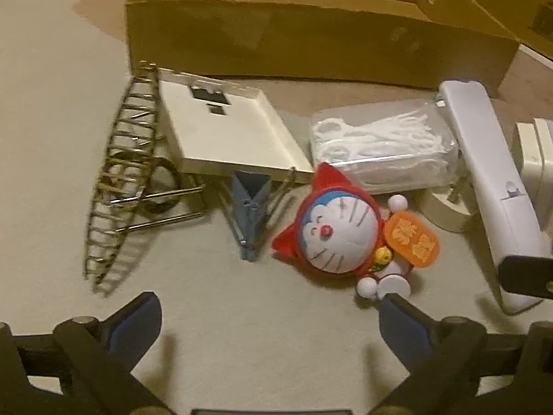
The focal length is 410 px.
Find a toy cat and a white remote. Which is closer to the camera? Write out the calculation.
Toy cat: at (339, 233), depth ≈ 18.1 cm
White remote: at (503, 200), depth ≈ 20.6 cm
Comparison: 18.1 < 20.6
Answer: toy cat
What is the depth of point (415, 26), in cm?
28.6
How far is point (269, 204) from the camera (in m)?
0.228
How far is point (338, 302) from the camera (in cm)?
20.0
